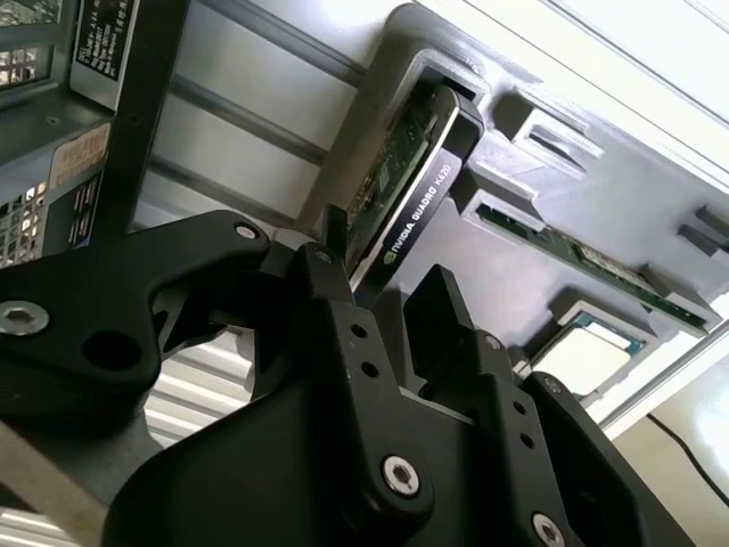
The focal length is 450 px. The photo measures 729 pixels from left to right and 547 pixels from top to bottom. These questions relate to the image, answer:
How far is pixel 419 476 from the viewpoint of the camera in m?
0.06

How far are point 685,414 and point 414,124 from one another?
1.89 meters

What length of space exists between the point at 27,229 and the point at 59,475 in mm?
132

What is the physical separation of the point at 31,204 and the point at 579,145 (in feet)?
0.65

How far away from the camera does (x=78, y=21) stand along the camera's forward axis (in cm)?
16.2

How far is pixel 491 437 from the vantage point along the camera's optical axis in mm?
84

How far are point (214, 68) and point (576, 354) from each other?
22.7 cm

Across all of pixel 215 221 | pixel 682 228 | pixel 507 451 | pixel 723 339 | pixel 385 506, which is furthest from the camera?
pixel 723 339

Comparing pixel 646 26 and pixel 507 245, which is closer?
pixel 646 26

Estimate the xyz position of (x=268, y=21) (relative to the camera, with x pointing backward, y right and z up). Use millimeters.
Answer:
(-178, -38, 100)

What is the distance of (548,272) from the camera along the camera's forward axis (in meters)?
0.23

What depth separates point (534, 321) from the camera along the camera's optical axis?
9.81 inches

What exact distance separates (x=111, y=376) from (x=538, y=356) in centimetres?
23.0

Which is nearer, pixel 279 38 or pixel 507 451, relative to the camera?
pixel 507 451

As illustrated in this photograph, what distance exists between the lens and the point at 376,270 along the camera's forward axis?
0.15 m

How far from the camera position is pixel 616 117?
0.639 ft

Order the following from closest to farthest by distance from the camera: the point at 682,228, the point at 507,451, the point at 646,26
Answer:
the point at 507,451, the point at 646,26, the point at 682,228

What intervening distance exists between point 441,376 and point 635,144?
0.15 meters

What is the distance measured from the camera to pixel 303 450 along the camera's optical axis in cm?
6.6

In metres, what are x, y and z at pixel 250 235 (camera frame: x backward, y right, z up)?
(-0.108, -0.027, 0.009)

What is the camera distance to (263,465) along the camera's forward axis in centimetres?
6.1

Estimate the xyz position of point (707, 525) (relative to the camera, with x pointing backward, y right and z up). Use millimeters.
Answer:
(-1917, 1477, -1085)

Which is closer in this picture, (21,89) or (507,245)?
(21,89)
